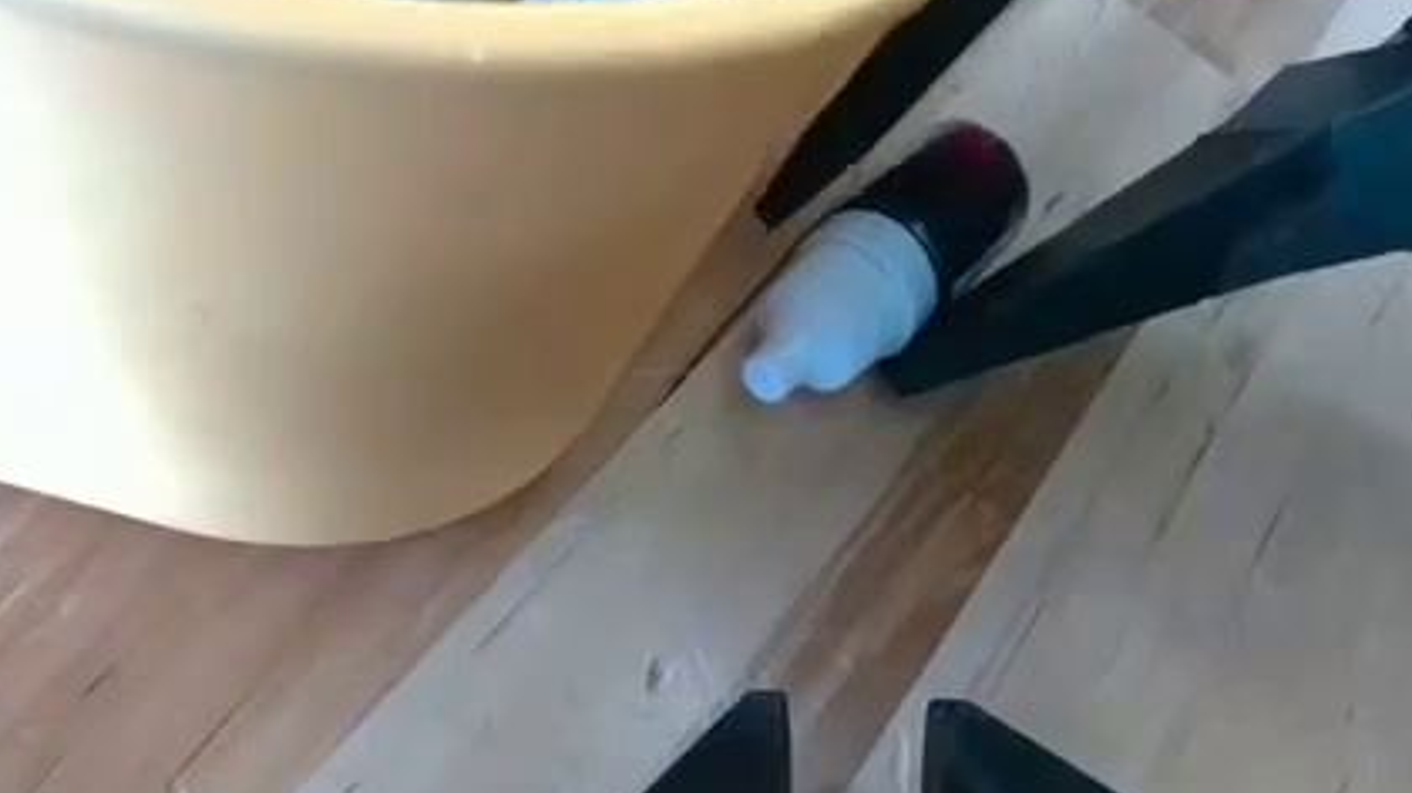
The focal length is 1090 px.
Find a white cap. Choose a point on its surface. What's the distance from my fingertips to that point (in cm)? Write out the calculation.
Where the fingertips would meet: at (874, 753), depth ≈ 11.0 cm
White cap: at (852, 297), depth ≈ 13.1 cm
Forward = object depth − fingertip depth = 13.1 − 11.0 = 2.1 cm
Right of the fingertips ≈ -0.1 cm
Down from the fingertips ≈ -5.1 cm
Total distance = √(forward² + right² + down²) = √(2.1² + (-0.1)² + (-5.1)²) = 5.5 cm
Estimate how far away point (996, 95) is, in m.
0.173
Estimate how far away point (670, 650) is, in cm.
11.8
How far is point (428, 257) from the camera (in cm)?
6.4
